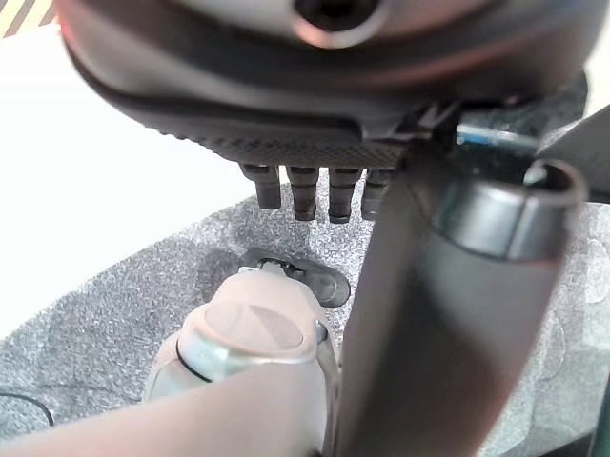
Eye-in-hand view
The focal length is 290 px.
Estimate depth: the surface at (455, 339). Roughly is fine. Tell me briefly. 6 cm from the camera.
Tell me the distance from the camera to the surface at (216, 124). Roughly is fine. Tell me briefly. Somewhere near 6 cm.
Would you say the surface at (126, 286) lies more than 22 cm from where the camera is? Yes.
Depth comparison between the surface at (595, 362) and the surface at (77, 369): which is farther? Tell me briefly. The surface at (595, 362), I'd say.
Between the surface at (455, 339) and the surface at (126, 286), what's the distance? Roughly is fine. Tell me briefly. Approximately 53 cm.
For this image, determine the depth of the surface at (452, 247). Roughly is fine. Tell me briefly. It's roughly 6 cm from the lens.
